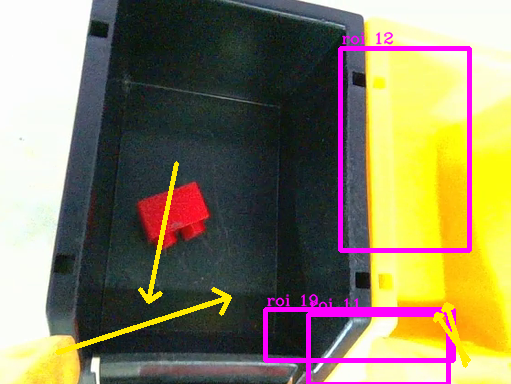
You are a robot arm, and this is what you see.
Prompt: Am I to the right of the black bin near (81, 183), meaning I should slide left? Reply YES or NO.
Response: YES

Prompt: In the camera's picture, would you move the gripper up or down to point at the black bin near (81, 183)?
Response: up

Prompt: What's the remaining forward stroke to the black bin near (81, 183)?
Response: 4.8cm

